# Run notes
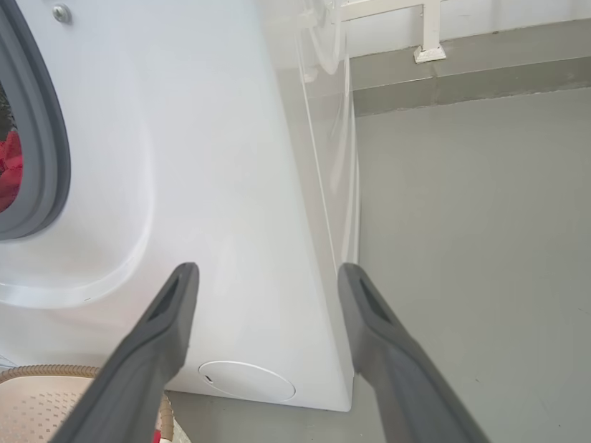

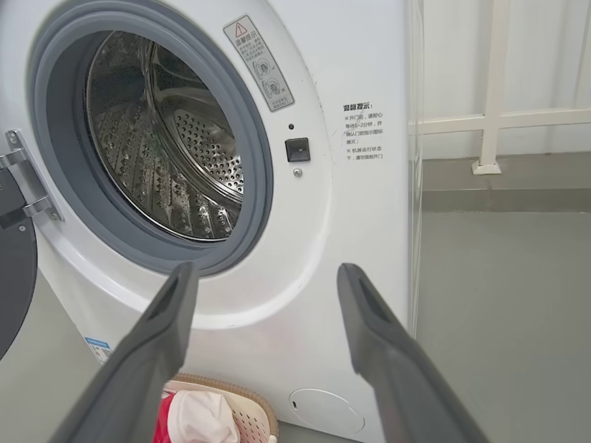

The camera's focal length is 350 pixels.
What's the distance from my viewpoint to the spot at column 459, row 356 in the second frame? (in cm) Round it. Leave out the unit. 63
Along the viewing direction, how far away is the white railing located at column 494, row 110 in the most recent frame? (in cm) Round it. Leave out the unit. 95
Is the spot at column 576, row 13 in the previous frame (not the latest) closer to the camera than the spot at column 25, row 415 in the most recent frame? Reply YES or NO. NO.
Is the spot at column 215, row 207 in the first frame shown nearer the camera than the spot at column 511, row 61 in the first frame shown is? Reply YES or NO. YES.
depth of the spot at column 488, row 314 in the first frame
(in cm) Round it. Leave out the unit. 46
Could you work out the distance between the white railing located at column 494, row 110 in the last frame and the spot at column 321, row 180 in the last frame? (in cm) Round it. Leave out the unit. 83
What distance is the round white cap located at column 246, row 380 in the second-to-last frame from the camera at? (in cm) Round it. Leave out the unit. 36
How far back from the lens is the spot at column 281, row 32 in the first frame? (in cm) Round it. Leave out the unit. 14
